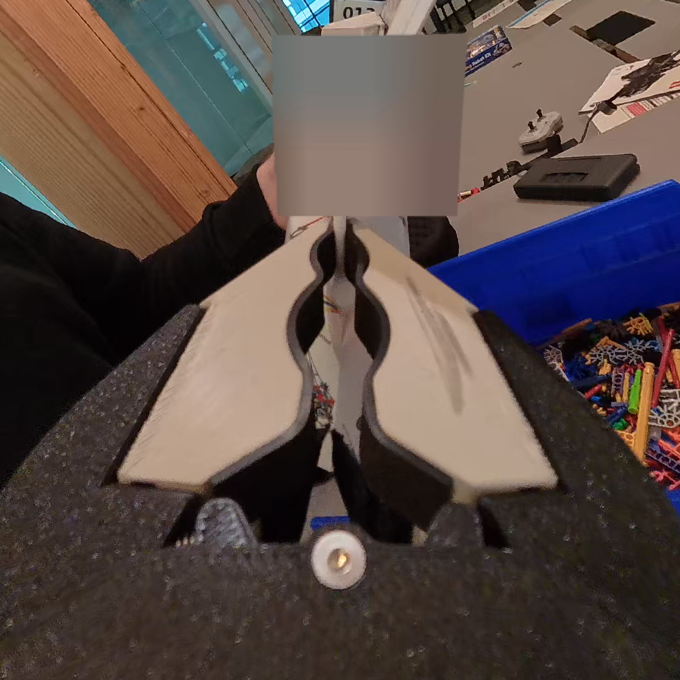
Q1. From where the camera stands, is the black sleeve seen at [182, 256] or the bin seen at [621, 256] closer? Tell me briefly.
A1. It's the bin.

Q2. From where the camera stands, is the black case seen at [574, 177] or pixel [522, 143] closer? Tell me briefly.
A2. It's the black case seen at [574, 177].

Q3. From where the camera stands, is the grey table seen at [679, 127] or pixel [332, 547] closer? Tell me briefly.
A3. It's pixel [332, 547].

Q4. From where the camera stands, is pixel [114, 1] or pixel [671, 138] closer? Tell me briefly.
A4. It's pixel [671, 138].

Q5. From where the camera stands, is pixel [55, 297] or pixel [665, 429] closer? Tell me briefly.
A5. It's pixel [665, 429].

